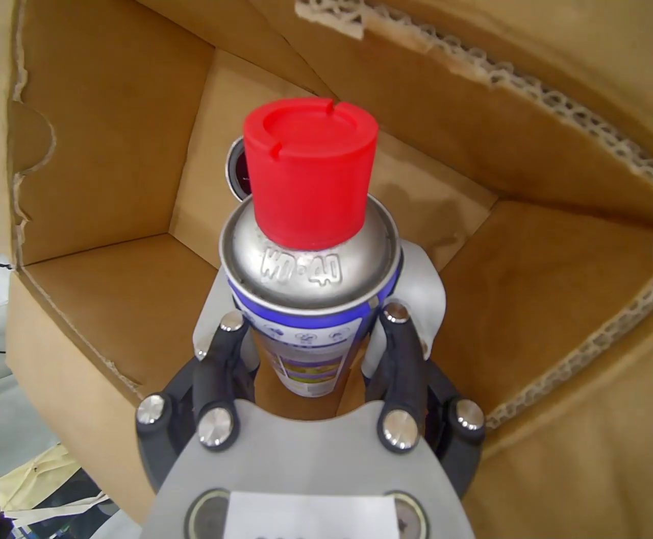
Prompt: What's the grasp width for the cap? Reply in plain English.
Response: To grasp the cap, the gripper must open about 0.032 meters.

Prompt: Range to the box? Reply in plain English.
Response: Judging by eye, the box is 0.089 meters from the camera.

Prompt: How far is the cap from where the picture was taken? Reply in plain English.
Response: The camera's distance to the cap comes out to 0.053 meters.

